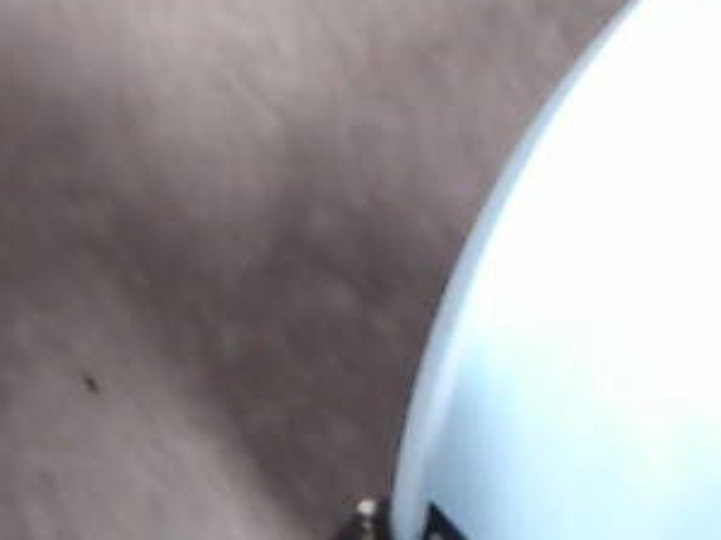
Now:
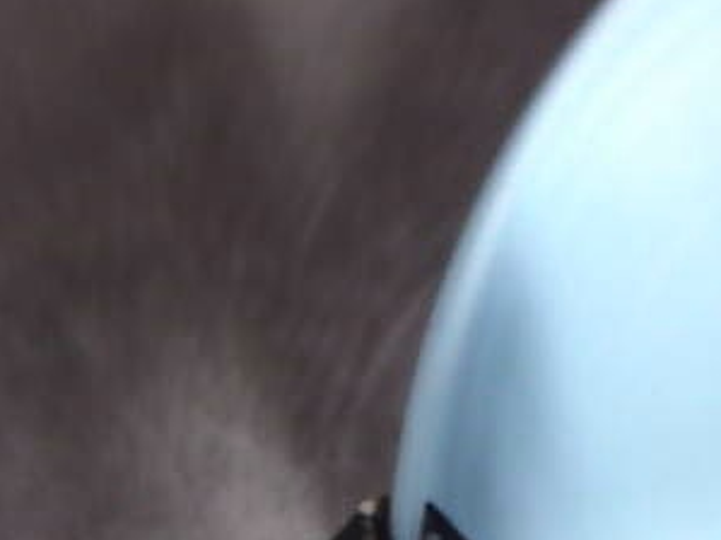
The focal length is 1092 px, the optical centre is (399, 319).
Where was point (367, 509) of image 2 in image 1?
on the gripper
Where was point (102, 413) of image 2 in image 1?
out of view
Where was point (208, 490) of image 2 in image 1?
out of view
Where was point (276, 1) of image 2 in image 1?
out of view
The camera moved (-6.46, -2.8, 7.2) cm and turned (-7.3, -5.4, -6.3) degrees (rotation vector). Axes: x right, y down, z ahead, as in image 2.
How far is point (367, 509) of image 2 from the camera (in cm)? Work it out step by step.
In image 1: it moves with the camera, so can't triangulate
Depth: about 13.0 cm
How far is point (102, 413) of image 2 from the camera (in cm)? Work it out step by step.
In image 1: out of view, so can't triangulate
Depth: about 18.7 cm
